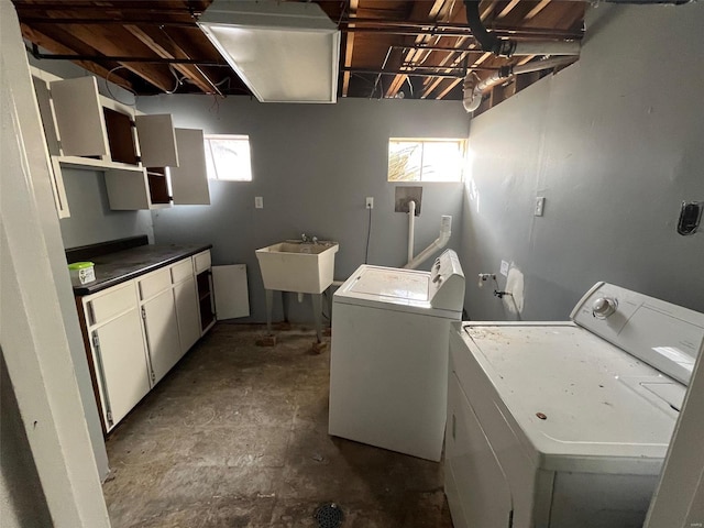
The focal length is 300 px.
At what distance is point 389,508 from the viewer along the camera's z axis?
133 cm

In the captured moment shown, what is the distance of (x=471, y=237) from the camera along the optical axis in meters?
2.72

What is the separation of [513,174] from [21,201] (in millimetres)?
2295

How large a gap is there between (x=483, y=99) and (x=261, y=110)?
198 centimetres

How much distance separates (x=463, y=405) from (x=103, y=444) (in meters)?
1.70

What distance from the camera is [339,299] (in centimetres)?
154

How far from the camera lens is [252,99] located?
2711 mm

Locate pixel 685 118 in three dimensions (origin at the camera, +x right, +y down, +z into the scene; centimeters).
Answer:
(110, -48, 97)

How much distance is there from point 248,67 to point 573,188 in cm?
186

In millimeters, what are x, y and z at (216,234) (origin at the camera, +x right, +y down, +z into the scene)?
(-1354, -291, 2943)

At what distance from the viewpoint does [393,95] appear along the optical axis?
2719mm

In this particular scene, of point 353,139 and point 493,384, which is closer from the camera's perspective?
point 493,384

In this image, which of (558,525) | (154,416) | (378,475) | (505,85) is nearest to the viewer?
(558,525)

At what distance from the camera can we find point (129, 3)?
148 cm

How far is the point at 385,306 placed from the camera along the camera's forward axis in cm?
147

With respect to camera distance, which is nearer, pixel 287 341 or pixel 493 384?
pixel 493 384

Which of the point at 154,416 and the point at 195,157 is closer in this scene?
the point at 154,416

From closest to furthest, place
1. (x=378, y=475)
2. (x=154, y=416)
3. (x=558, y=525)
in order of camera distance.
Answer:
1. (x=558, y=525)
2. (x=378, y=475)
3. (x=154, y=416)

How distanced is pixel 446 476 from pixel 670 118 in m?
1.63

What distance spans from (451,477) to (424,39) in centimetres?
231

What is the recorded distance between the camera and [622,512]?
2.02 feet

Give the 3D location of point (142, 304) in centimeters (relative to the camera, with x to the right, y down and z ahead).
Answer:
(-132, 25, 187)

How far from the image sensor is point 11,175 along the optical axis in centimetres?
34
